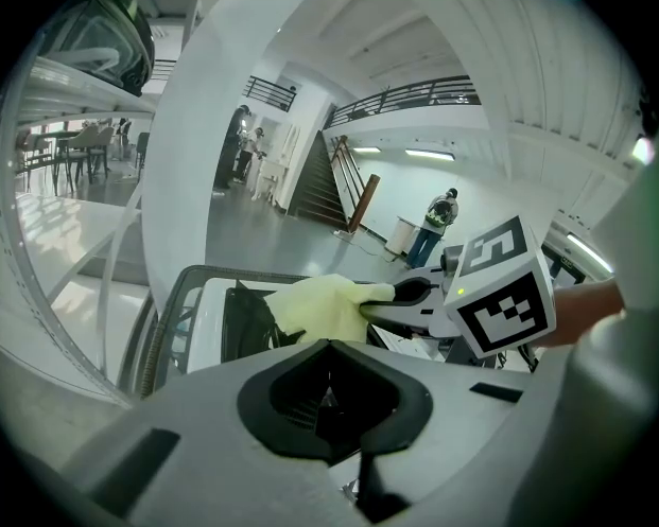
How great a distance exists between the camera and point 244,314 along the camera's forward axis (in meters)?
0.173

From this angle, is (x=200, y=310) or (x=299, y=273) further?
(x=299, y=273)

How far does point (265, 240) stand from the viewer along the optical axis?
1.729m

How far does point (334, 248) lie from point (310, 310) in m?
2.117

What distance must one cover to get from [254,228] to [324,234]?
3.651ft

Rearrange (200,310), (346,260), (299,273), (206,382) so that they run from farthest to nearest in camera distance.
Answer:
(346,260) → (299,273) → (200,310) → (206,382)

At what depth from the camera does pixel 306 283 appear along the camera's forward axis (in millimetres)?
201

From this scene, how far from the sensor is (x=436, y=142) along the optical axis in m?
2.532

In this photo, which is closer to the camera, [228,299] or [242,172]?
[228,299]

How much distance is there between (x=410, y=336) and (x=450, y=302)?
76 millimetres

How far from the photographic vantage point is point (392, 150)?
3660mm

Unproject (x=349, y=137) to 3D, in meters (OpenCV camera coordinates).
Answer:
(0.611, -3.713, 3.937)

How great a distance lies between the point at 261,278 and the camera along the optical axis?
0.377 m

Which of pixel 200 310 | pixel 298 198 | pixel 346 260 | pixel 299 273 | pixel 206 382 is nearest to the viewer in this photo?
pixel 206 382

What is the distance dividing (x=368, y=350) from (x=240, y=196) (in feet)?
10.542

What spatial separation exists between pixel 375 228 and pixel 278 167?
2.743m

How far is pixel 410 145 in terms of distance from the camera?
3.047 metres

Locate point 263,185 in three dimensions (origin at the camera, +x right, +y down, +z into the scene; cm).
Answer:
(-123.7, -148.3, 269.2)

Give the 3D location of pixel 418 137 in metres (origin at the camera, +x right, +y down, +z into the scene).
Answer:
(1.892, -2.645, 2.572)

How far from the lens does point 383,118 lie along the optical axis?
2.702 metres

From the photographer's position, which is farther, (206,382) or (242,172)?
(242,172)

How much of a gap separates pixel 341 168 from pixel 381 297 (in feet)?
14.852

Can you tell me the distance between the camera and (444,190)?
2.785 meters
